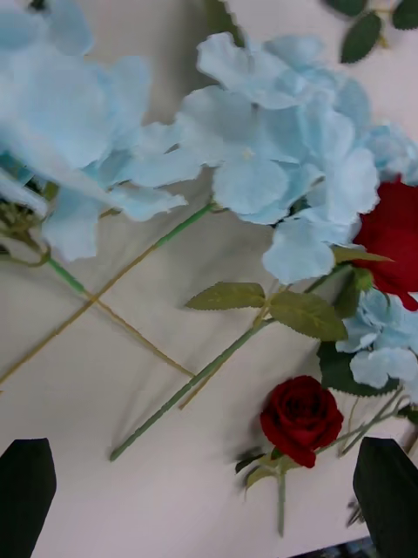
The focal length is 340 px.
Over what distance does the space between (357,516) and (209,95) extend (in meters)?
0.83

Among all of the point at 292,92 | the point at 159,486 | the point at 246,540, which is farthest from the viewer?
the point at 246,540

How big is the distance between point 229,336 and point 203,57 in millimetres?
222

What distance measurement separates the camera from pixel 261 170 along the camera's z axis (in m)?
0.16

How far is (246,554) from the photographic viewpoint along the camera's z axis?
1.568ft

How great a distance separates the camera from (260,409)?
378 mm

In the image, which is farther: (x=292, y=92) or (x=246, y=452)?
(x=246, y=452)

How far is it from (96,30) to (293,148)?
0.13 metres

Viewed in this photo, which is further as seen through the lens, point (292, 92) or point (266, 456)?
point (266, 456)

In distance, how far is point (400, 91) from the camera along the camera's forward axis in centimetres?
33.0

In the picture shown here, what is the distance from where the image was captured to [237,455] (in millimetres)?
384

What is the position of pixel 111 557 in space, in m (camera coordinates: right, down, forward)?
(-0.093, 0.269, 0.326)

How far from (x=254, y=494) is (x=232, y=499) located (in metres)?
0.04

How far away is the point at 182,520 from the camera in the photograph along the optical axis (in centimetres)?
36.8

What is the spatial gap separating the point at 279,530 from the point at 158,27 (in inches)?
24.75

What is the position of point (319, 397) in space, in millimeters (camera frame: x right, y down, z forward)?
(117, 124, 356)

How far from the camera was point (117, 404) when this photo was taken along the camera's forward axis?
0.27 metres

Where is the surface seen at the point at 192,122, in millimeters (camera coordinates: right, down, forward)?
(-7, -77, 167)

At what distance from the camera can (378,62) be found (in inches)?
11.86

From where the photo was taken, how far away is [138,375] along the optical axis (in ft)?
0.90

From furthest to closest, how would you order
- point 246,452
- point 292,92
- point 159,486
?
point 246,452 > point 159,486 > point 292,92

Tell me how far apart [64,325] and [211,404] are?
0.17 metres

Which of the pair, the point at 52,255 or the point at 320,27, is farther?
the point at 320,27
